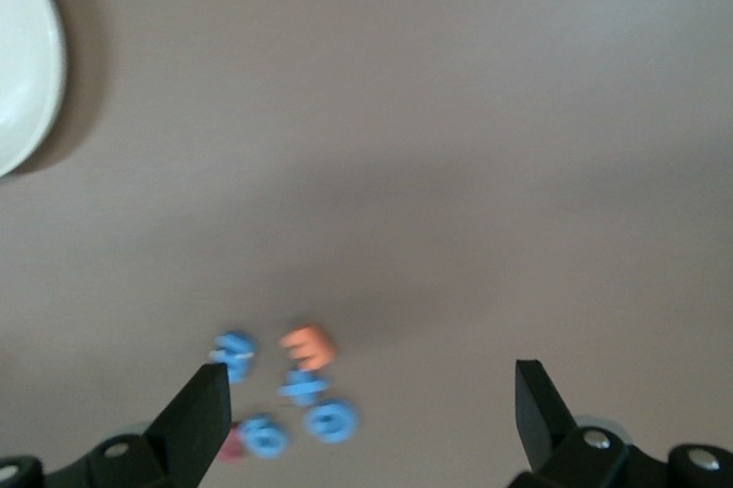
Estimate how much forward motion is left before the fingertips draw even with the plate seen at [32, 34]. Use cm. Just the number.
18.9
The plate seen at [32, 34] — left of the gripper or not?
Yes
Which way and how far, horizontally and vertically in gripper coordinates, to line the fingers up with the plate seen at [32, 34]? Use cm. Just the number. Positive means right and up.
-24.4, 14.9
